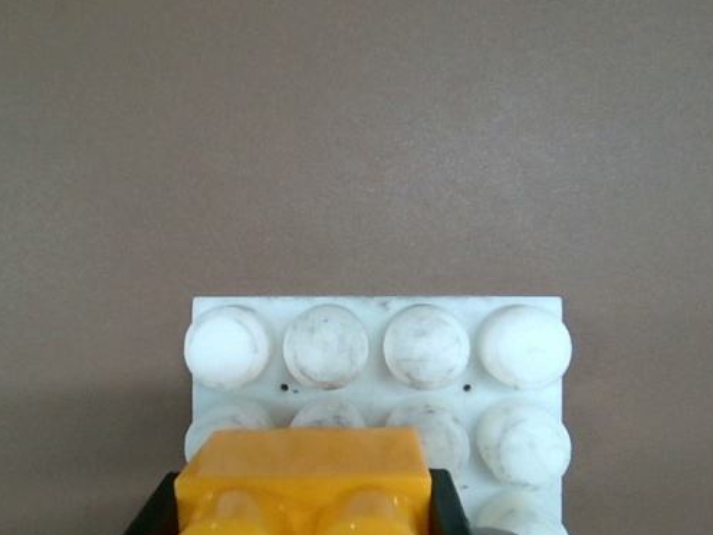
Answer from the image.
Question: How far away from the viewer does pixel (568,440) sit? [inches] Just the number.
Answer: 7.1

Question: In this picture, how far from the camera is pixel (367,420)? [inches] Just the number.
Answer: 7.7

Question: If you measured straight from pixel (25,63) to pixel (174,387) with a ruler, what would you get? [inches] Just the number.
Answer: 5.1

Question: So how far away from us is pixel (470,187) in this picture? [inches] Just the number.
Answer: 7.9

